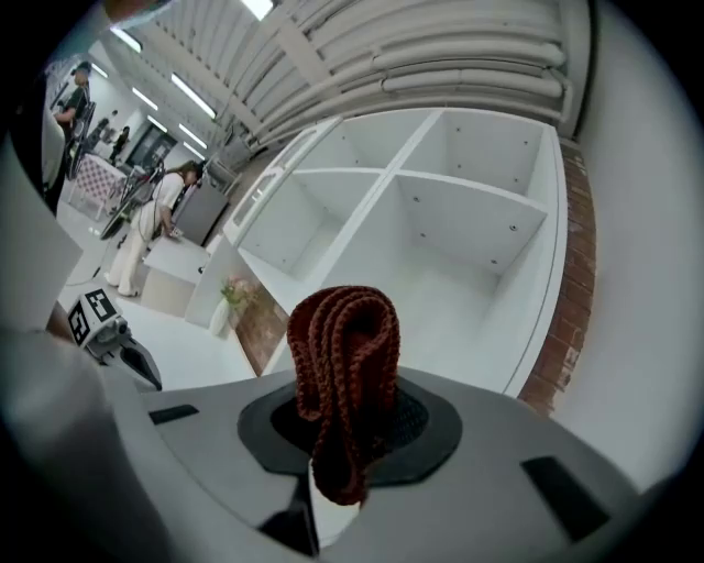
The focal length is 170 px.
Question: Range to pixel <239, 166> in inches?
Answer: 130.1

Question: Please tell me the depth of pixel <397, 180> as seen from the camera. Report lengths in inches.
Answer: 11.4

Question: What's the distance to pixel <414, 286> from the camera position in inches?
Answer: 16.8

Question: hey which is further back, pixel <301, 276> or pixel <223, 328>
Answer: pixel <223, 328>

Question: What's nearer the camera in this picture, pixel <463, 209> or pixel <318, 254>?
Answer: pixel <463, 209>

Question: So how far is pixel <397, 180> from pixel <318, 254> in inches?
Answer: 17.0

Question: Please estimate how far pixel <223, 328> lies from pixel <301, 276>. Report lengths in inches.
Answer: 23.0

